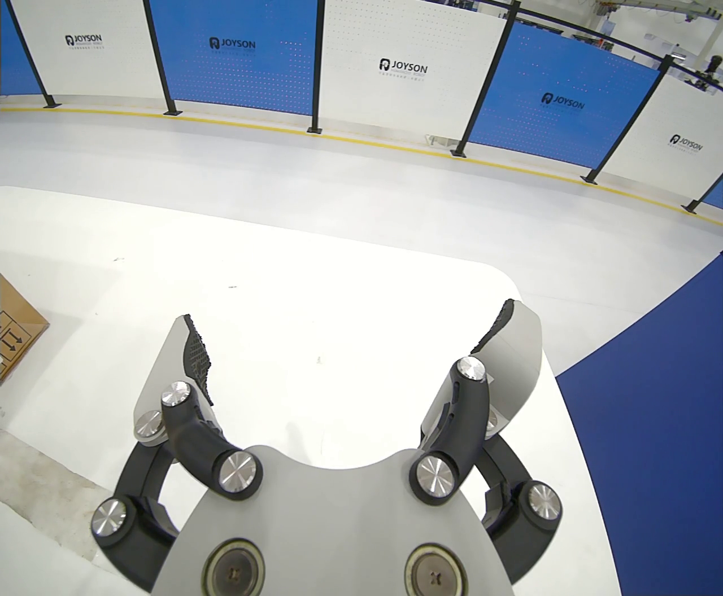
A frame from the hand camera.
Given the spot at (225, 397) and the spot at (426, 73), return the one closer to the camera.
Options: the spot at (225, 397) | the spot at (426, 73)
Answer: the spot at (225, 397)
The spot at (414, 132) closer than 20 feet to the lens?
Options: Yes | No
Answer: Yes
Am I right that the spot at (353, 233) is closer to the camera than the spot at (497, 123), or not?
Options: No | Yes
Answer: Yes
How far into the scene is the spot at (219, 140), counting from the camera?
Options: 4.3 feet | 7.2 feet
Answer: 7.2 feet
